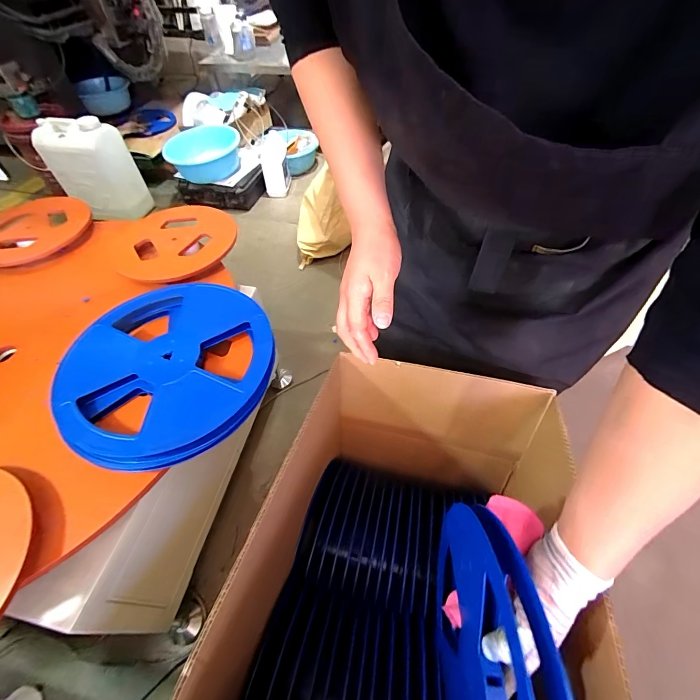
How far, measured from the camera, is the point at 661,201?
17.4 centimetres

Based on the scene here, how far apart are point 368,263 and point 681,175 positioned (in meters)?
0.245

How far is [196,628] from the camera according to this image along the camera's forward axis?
2.589ft

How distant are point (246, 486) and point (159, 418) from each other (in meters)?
0.562

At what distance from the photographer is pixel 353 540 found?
0.586 m

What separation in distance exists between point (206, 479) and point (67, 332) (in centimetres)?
44.7

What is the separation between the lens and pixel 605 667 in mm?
322

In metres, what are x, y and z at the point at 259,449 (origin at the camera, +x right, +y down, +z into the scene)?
(-0.264, 0.292, 1.052)

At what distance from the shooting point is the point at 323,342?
4.242 feet

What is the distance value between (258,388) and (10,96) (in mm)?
1946

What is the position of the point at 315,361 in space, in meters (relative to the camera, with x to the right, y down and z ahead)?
(-0.120, 0.041, 1.252)

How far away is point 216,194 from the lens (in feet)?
5.381

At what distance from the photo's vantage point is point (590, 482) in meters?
0.307

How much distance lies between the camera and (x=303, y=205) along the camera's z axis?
1417 millimetres

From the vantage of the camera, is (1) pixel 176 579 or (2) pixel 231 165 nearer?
(1) pixel 176 579

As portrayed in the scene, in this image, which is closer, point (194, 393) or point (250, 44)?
point (194, 393)

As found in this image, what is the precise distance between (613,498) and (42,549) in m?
0.635

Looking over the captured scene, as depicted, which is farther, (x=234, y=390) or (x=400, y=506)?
(x=400, y=506)

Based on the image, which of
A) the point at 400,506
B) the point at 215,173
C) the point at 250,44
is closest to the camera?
the point at 400,506

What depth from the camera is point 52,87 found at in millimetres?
1580

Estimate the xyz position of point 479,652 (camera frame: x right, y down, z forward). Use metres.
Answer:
(0.118, 0.278, 0.331)

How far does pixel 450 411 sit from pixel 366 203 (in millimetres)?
431

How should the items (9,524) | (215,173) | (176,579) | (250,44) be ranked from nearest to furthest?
(9,524), (176,579), (215,173), (250,44)
